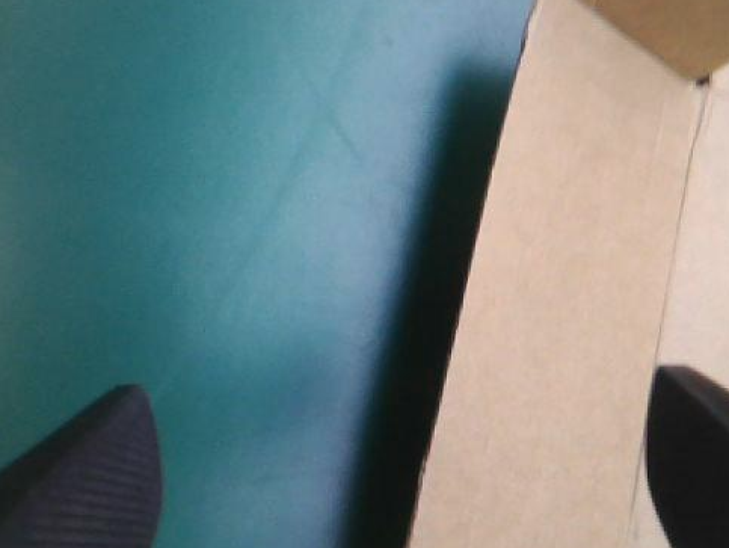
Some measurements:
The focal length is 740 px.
Which one is less deep in the scene, the spot at (71,177) or the spot at (681,403)?

spot at (681,403)

The spot at (610,323) or the spot at (26,284): which one is farther away from the camera?

spot at (610,323)

What is the Euclidean distance between the spot at (26,284) and the spot at (71,177) in inches? Just the number.

1.3

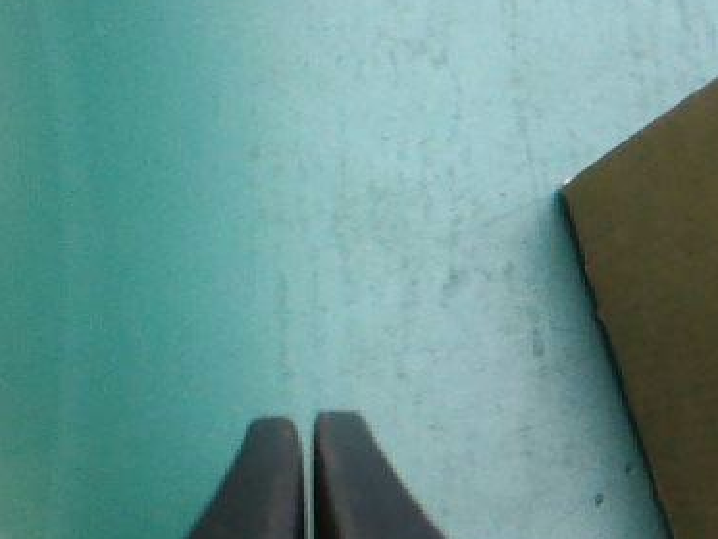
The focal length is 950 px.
What is the Euclidean distance between the spot at (407,64) and the spot at (274,2) in inches? Just the number.

2.0

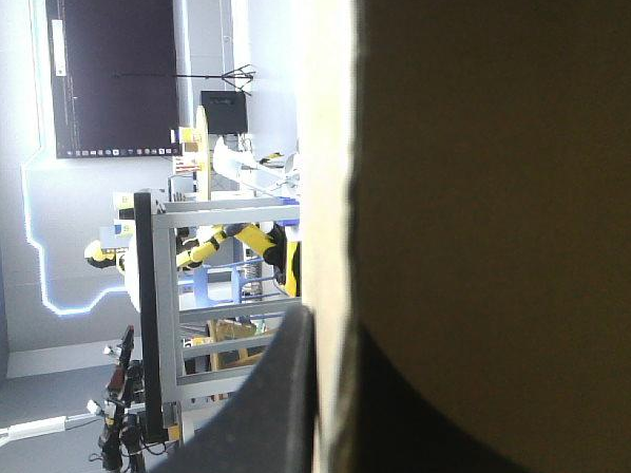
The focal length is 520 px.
What is the Euclidean distance between the spot at (267,121) and the spot at (52,407) in inches? Just the number.

122.0

